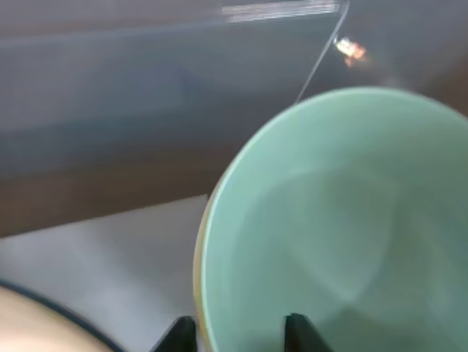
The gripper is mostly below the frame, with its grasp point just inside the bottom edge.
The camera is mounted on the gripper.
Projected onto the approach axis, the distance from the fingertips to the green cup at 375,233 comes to 9.2 centimeters.
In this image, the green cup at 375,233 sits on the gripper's right.
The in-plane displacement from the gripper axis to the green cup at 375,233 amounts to 5.6 centimeters to the right and 3.3 centimeters down.
